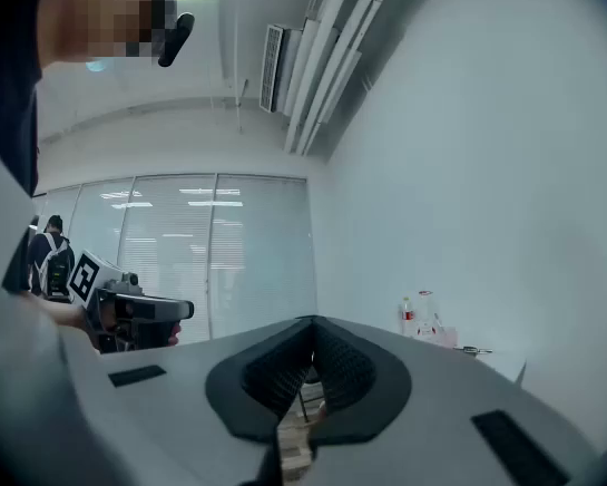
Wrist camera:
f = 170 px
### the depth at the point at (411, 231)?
34.8in

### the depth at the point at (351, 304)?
61.7in

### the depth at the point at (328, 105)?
54.6in

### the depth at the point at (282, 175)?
78.7in

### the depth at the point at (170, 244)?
61.7in

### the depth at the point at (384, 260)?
44.4in

